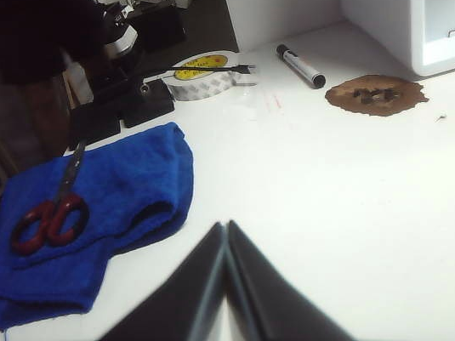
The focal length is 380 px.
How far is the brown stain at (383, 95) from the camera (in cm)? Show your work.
True size ≈ 10.8 cm
Edges: (328, 91), (428, 100)
Apparent size = sqrt((428 - 328)^2 + (100 - 91)^2) = 100 px
Depth = focal length * true size / apparent size = 380 * 10.8 / 100 = 41.0 cm
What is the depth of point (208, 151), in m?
0.429
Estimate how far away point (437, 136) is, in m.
0.341
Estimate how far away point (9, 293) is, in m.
0.312
